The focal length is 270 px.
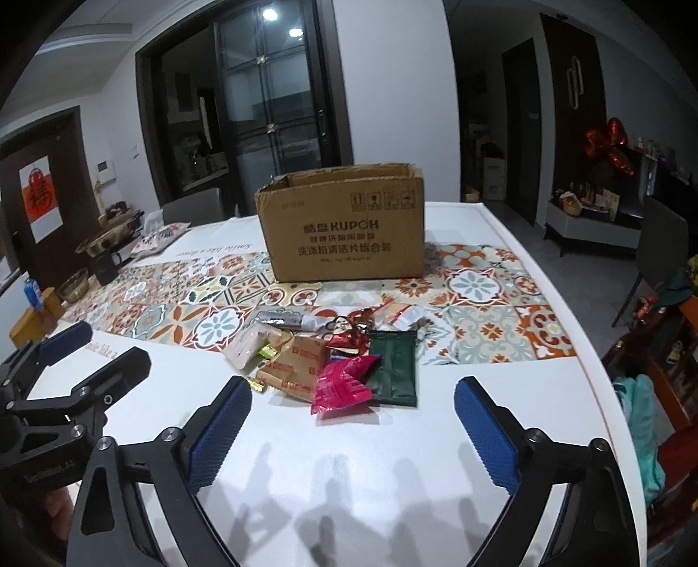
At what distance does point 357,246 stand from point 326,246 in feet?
0.145

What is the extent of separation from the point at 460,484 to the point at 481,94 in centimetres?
436.6

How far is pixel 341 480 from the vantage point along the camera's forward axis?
0.178 metres

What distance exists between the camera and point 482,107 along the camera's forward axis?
276.6cm

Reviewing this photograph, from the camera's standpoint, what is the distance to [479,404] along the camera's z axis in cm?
8.7

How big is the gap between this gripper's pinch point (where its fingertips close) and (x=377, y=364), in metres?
0.137

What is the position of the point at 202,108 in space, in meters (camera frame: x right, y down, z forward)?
(-2.005, -2.556, 2.480)

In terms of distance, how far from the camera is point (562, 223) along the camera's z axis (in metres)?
1.667

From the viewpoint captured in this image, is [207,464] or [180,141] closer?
[207,464]

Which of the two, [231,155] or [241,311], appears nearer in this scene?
[241,311]

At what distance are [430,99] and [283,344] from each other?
1444mm

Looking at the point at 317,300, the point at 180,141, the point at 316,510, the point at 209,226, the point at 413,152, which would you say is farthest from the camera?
the point at 180,141

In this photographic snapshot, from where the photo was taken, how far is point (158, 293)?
1.545ft

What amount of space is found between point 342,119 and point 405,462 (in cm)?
152.3

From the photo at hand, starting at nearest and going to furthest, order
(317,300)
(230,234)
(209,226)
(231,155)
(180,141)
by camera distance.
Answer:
(317,300) < (230,234) < (209,226) < (231,155) < (180,141)

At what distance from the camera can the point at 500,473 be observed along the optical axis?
0.062 meters

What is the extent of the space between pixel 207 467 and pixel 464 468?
0.191 m

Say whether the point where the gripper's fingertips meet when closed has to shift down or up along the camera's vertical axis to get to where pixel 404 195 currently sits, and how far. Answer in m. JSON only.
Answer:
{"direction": "up", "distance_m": 0.169}

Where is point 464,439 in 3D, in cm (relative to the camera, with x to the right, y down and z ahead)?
(9.4, 11.7, 19.1)

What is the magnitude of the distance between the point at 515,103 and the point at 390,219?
3366mm

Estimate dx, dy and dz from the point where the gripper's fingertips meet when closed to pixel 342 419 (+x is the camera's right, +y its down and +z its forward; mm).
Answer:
(-11, 70, 96)

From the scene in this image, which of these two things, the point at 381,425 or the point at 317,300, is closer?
the point at 381,425

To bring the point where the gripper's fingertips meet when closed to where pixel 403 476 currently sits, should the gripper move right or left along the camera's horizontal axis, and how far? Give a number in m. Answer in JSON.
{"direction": "right", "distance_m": 0.038}

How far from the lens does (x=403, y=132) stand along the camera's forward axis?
122.1 cm

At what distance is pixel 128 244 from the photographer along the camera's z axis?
0.697 meters

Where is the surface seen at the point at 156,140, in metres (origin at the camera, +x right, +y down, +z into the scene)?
(-1.533, -1.247, 1.392)

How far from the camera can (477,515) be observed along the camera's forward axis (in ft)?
0.444
